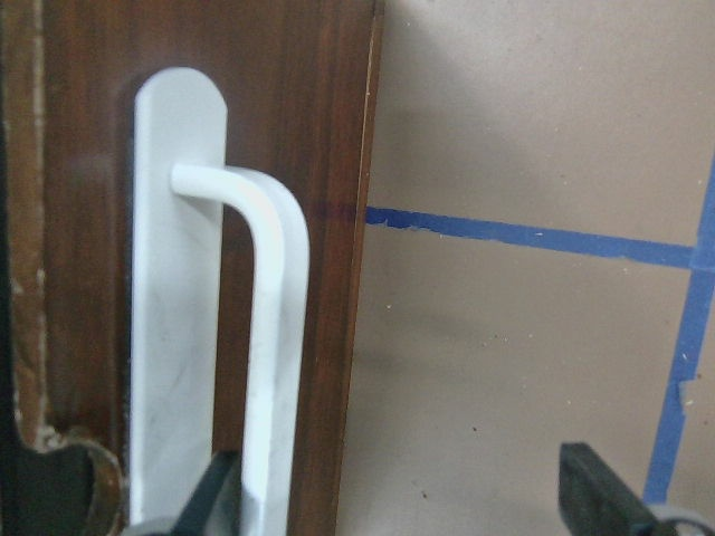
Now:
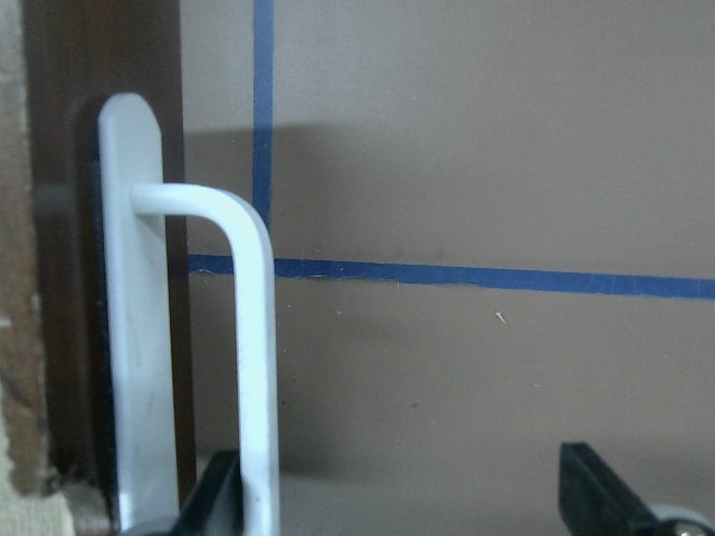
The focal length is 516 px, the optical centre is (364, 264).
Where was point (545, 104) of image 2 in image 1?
out of view
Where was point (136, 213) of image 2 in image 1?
moved
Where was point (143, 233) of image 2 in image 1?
moved
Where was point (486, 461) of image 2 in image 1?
out of view
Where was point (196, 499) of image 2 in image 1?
on the gripper
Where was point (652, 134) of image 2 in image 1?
out of view
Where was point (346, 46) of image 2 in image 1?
out of view
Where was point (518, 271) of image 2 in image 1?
out of view
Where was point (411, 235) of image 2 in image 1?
out of view
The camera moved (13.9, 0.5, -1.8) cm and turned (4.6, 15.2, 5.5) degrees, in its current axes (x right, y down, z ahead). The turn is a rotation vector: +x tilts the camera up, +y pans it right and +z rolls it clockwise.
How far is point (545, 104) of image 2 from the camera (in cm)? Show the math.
Match in image 1: out of view, so can't triangulate
Depth by eye ≈ 24.6 cm
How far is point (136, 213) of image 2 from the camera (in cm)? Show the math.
Match in image 1: it moved, so can't triangulate
Depth by eye ≈ 12.9 cm
